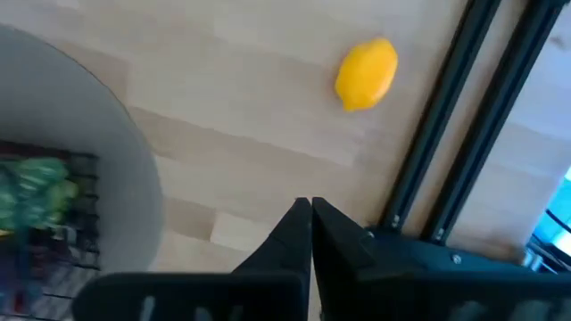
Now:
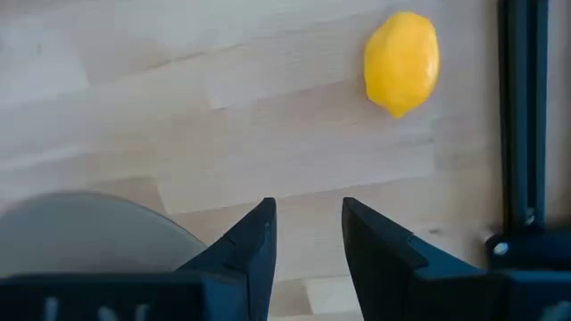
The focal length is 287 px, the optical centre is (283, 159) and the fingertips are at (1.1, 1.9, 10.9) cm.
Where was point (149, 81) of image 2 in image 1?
out of view
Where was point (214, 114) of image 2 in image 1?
[211, 39]
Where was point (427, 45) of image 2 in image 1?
[388, 69]
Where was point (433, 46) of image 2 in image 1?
[390, 72]
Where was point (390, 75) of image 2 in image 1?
[355, 77]
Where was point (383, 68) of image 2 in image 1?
[353, 70]
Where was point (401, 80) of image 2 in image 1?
[361, 84]
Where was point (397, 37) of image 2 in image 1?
[371, 55]
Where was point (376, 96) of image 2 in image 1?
[340, 88]
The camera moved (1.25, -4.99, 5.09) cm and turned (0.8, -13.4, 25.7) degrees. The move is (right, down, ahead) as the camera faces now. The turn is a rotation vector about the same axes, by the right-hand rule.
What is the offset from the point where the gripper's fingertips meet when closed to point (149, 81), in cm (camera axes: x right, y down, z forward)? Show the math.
Match in image 1: out of view, so can't triangulate
Estimated depth ≈ 26.3 cm
Right of the camera = (x − centre x) × depth / focal length = (149 − 283) × 26.3 / 287 = -12.3 cm
Down from the camera = (y − centre y) × depth / focal length = (81 − 159) × 26.3 / 287 = -7.1 cm
Offset = (right, down, depth) − fingertips = (-12.3, -7.1, 26.3) − (1.1, 1.9, 10.9) = (-13.4, -9.0, 15.4) cm
Between the fingers? no
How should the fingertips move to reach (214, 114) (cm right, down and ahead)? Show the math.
Match in image 1: (211, 39)
Lens distortion: small
With the camera's turn undone = (211, 39) rotated by (-0.8, 13.4, -25.7) degrees = (236, 76)
Parallax in y = 76 − 114 = -38 px
Pixels from centre = 76 − 159 = -83 px
Depth = (focal length × move down − pixels from centre × move ahead) / parallax = (287 × (-4.99) − (-83) × 5.09) / (-38) = (-1432.13 − (-422.47)) / (-38) = -1009.66 / (-38) = 26.6 cm
Right of the camera = (x − centre x) × depth / focal length = (214 − 283) × 26.6 / 287 = -6.4 cm
Down from the camera = (y − centre y) × depth / focal length = (114 − 159) × 26.6 / 287 = -4.2 cm
Offset = (right, down, depth) − fingertips = (-6.4, -4.2, 26.6) − (1.1, 1.9, 10.9) = (-7.5, -6.1, 15.7) cm
Between the fingers? no
